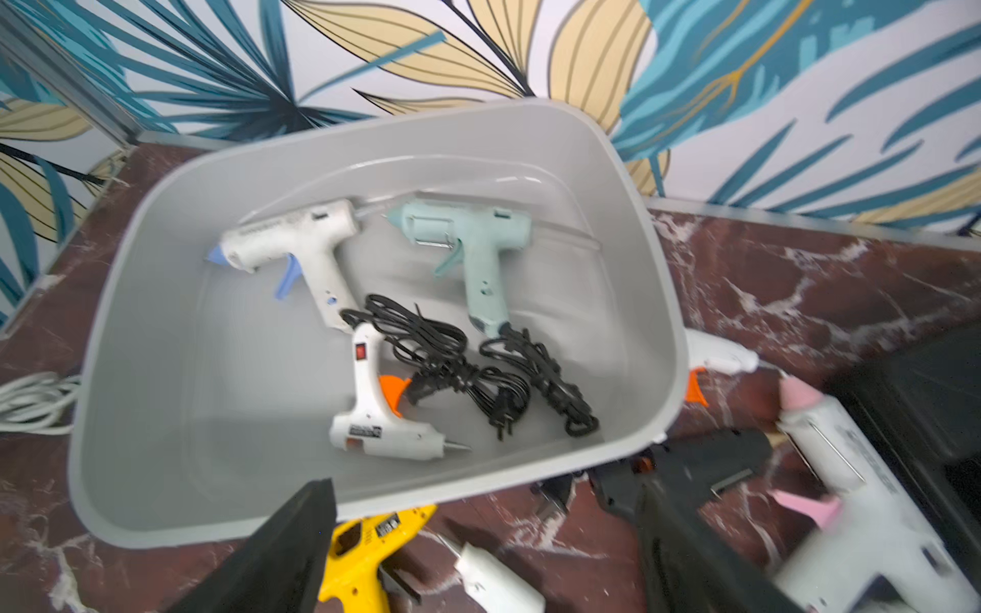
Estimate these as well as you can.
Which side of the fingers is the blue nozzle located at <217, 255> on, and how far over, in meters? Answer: It's 0.290 meters left.
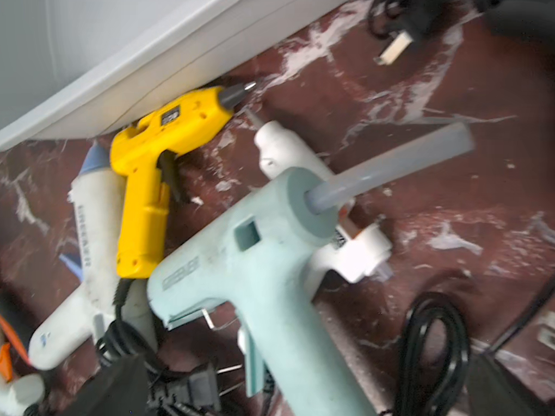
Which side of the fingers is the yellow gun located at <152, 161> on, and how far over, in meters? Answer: It's 0.114 meters left.
